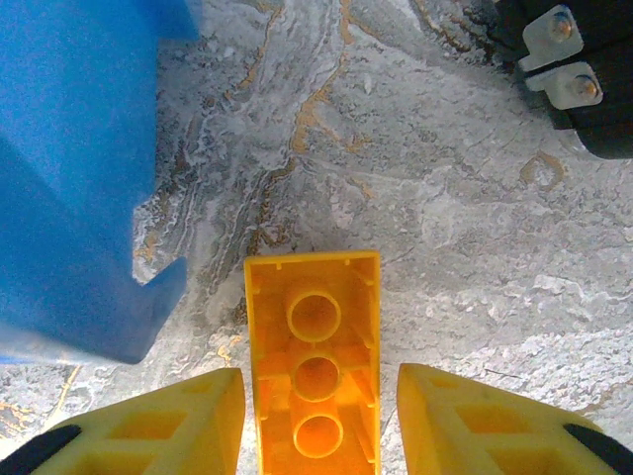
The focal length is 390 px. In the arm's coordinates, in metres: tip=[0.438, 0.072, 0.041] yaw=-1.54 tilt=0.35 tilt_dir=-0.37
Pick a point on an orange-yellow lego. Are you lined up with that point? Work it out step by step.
Orange-yellow lego: at (313, 302)
Where the gripper would land: (322, 384)
Gap right in the picture ≈ -0.001 m
Gap up in the picture ≈ 0.019 m
Picture right, in the arm's axes = (cos(yaw), sin(yaw)) = (cos(-1.54), sin(-1.54)) = (0.031, -1.000)
Picture up, in the arm's axes = (-sin(yaw), cos(yaw)) = (1.000, 0.031)
Move = gap right · picture right + gap up · picture up = -0.001 · (0.031, -1.000) + 0.019 · (1.000, 0.031) = (0.019, 0.002) m
Goal = tip + move = (0.438, 0.072) + (0.019, 0.002) = (0.457, 0.074) m
Distance to move = √(0.019² + 0.002²) = 0.019 m
Lined up (within 0.02 m)? 0.019 < 0.02, so yes
